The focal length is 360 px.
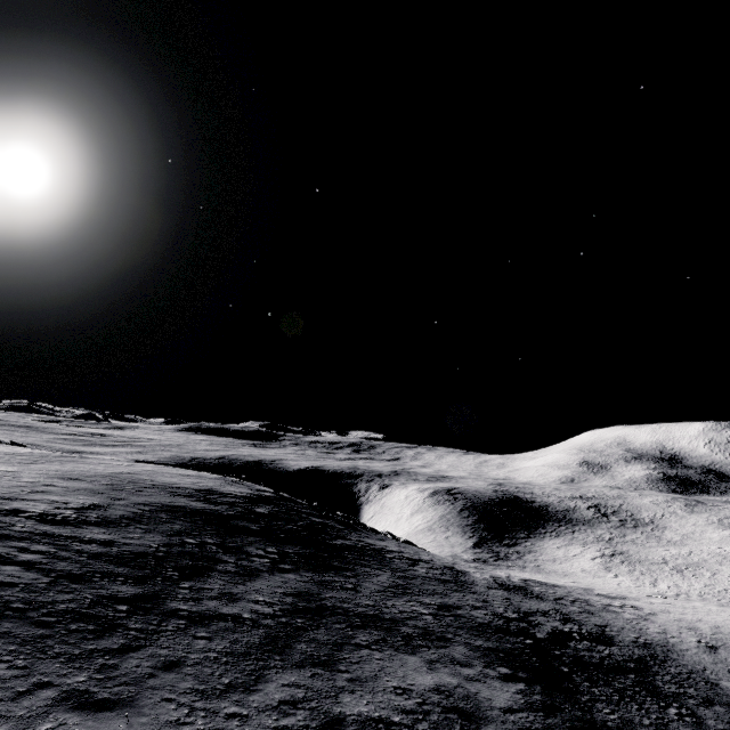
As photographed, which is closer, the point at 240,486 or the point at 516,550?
the point at 240,486

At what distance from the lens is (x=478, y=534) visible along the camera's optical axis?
6988 cm

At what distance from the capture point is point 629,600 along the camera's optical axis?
94.6 ft

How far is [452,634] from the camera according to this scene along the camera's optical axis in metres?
15.3

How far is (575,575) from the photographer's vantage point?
174ft

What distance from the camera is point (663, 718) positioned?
13266mm

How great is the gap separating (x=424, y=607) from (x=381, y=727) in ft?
30.0

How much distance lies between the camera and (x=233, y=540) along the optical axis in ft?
61.0

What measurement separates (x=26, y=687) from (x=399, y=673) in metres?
9.45

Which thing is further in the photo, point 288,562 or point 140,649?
point 288,562

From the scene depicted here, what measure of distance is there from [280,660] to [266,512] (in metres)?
15.6

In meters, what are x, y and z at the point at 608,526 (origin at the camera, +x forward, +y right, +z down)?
(76.94, 51.33, 34.02)

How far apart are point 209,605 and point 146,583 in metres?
2.31

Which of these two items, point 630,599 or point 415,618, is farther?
point 630,599

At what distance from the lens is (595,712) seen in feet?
41.1

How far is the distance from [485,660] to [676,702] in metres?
8.17

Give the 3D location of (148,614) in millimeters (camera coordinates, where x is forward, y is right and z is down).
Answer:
(10719, -6348, 7319)

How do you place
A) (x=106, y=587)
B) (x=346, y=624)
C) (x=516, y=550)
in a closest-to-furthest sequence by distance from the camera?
(x=106, y=587) < (x=346, y=624) < (x=516, y=550)

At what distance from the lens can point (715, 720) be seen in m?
13.9

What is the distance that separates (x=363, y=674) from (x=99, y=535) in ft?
39.0

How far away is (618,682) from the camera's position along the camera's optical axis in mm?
15109

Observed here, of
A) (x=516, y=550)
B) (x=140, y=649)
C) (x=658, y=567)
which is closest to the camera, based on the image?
(x=140, y=649)

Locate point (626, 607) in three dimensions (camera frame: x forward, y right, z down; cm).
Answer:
(2608, 1870, 1732)
